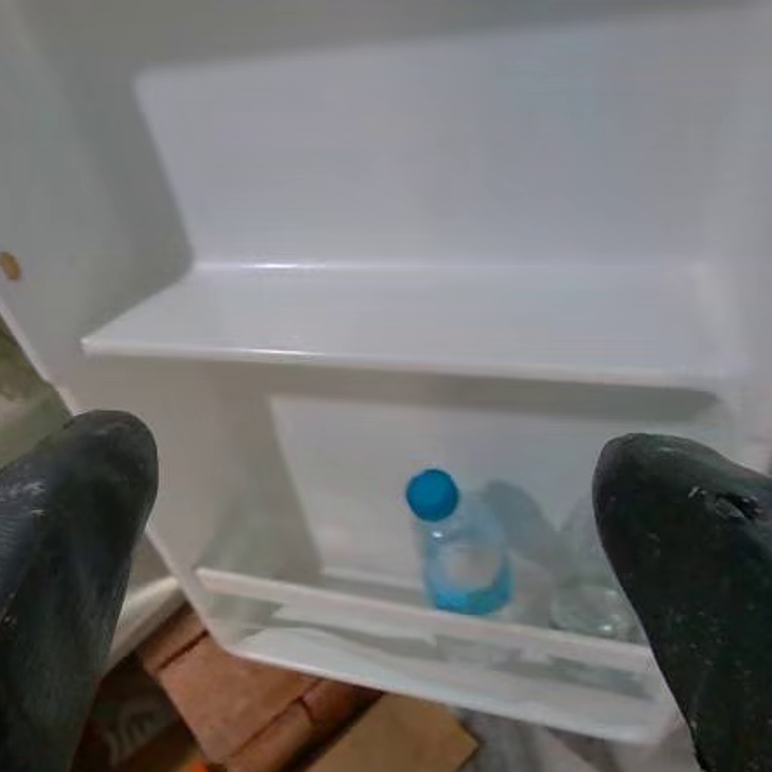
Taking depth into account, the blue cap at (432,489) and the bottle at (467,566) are 6.7 cm apart.
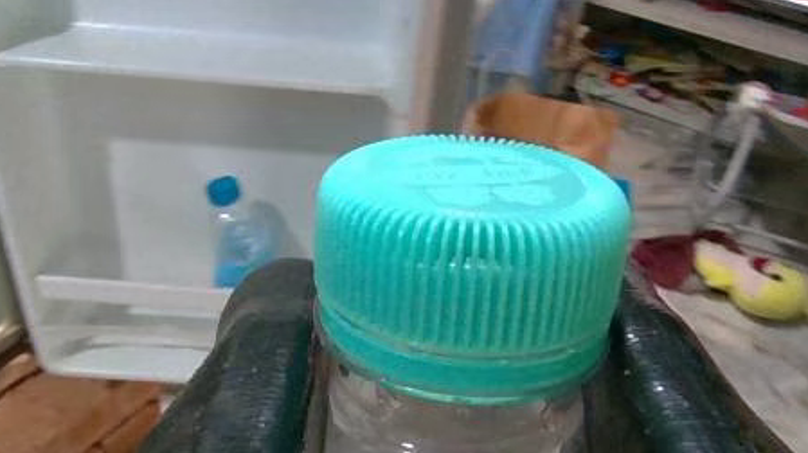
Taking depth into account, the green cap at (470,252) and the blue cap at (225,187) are 60.3 cm apart.
